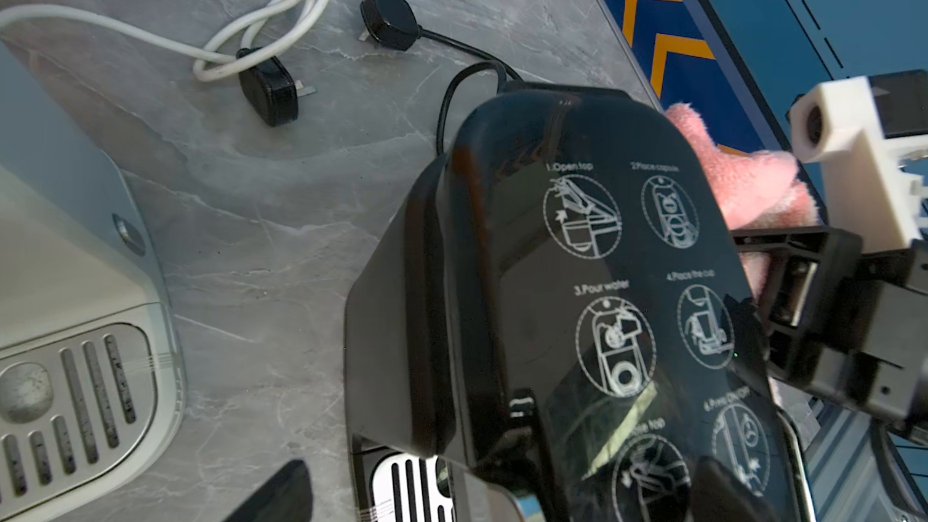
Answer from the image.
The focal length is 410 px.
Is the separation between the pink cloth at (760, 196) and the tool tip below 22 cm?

Yes

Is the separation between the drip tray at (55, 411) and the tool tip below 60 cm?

Yes

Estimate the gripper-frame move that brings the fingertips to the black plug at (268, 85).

16.3 cm to the left, 5.2 cm up, 24.1 cm forward

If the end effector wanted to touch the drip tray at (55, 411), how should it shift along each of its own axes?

23.1 cm to the left, 7.9 cm down, 9.2 cm forward

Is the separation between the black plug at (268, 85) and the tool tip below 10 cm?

No

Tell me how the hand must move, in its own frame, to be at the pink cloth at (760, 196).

11.5 cm to the right, 2.4 cm up, 11.2 cm forward

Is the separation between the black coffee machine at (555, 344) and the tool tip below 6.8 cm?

Yes

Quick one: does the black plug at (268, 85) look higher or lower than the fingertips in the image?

Higher

